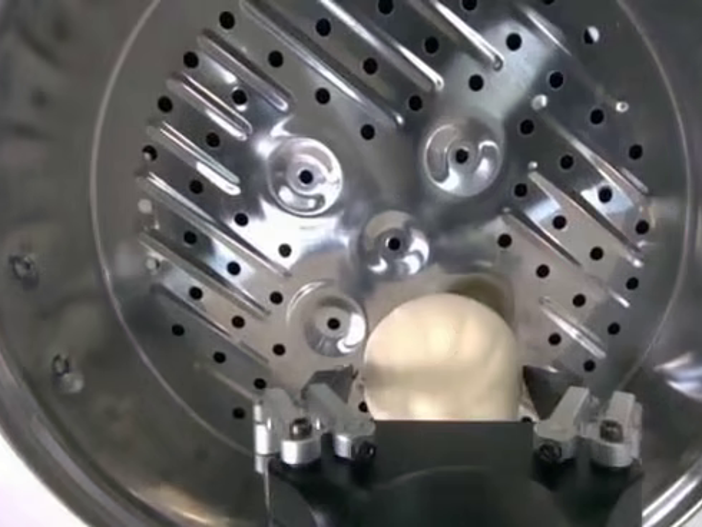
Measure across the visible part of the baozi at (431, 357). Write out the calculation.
Real span ~ 8.0 cm
Endpoints: (364, 357), (519, 357)
Apparent span = 519 - 364 = 155 px
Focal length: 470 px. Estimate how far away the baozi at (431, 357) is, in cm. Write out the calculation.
Distance from the camera = focal length * real span / apparent span = 470 * 8.0 / 155 = 24.3 cm
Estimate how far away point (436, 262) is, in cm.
22.9
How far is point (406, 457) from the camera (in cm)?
14.6
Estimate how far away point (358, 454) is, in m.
0.147
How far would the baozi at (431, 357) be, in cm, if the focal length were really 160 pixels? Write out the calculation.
Distance from the camera = focal length * real span / apparent span = 160 * 8.0 / 155 = 8.3 cm
